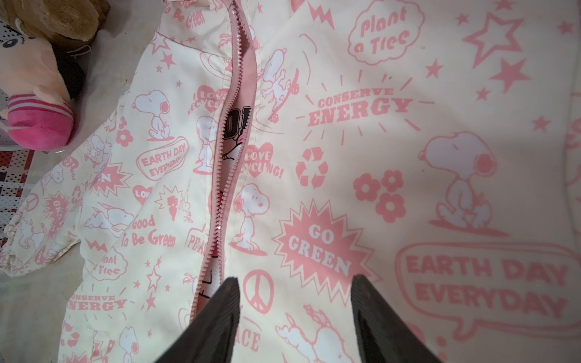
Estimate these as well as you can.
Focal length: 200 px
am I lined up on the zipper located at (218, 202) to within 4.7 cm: no
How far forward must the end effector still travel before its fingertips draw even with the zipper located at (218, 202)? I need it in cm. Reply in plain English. Close to 9.7 cm.
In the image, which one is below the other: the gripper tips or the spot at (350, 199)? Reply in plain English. In the image, the gripper tips are below the spot at (350, 199).
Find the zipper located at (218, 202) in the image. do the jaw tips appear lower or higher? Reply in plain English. In the image, the jaw tips appear lower than the zipper located at (218, 202).
